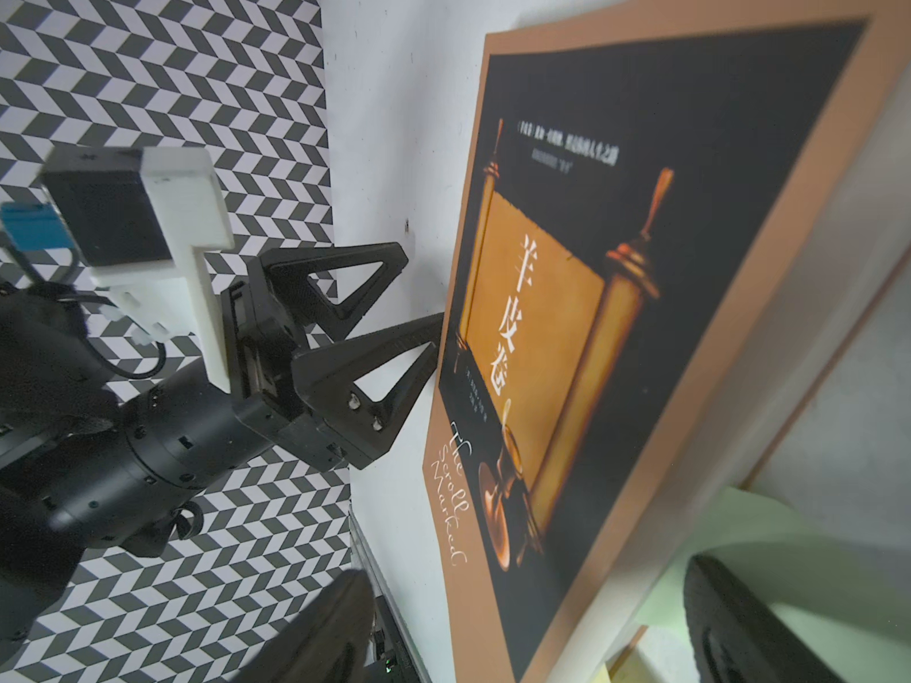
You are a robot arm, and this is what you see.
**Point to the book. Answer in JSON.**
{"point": [608, 298]}

